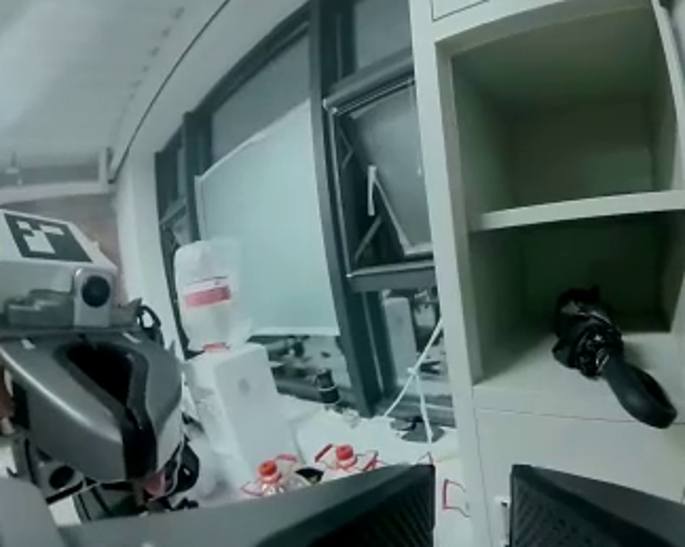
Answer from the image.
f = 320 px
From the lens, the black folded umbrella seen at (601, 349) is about 251 mm away.
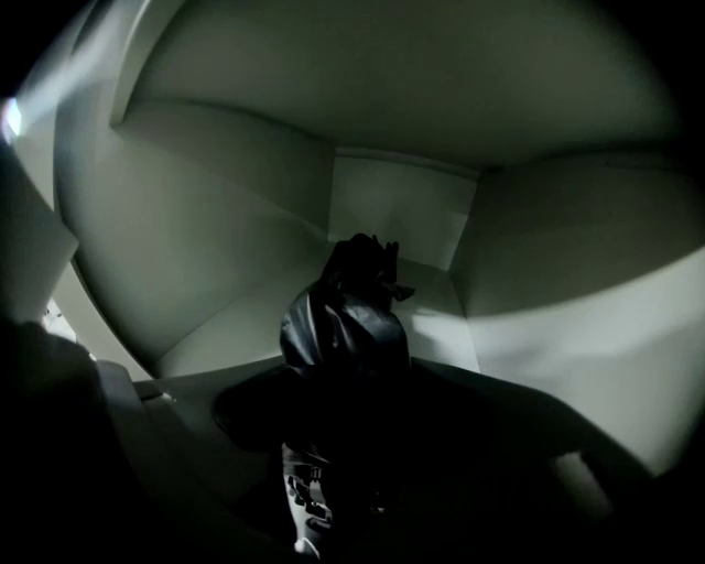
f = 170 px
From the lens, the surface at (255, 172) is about 144 mm away.
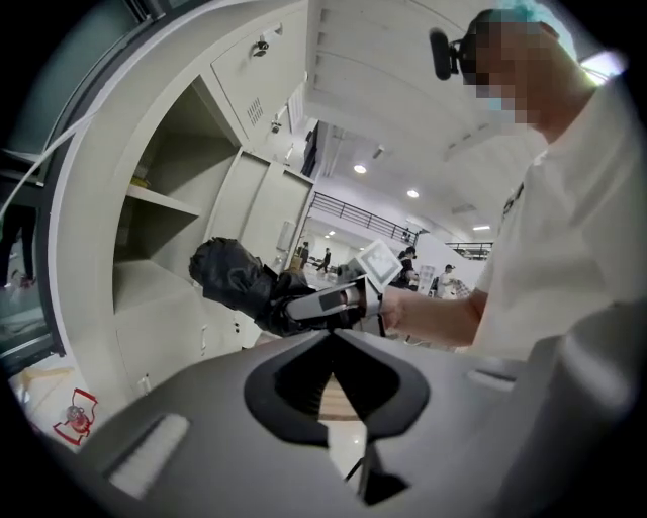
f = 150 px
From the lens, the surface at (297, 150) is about 825 mm away.
